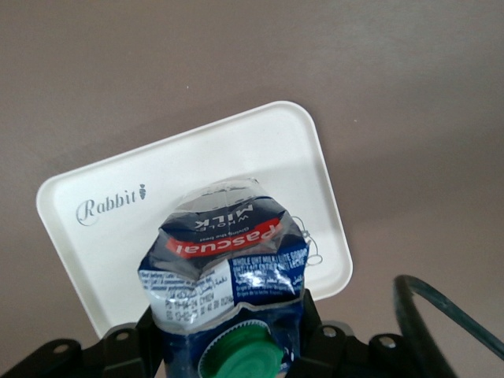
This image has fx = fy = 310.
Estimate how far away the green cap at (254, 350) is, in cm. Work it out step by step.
Actual size ≈ 2.7 cm
Endpoints: (208, 350), (281, 350)
Size in pixels = 281 - 208 = 73 px
Depth = focal length · actual size / size in pixels = 310 · 2.7 / 73 = 11.5 cm
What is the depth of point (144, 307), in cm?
34.8
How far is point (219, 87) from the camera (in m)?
0.30
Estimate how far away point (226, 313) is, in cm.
10.8
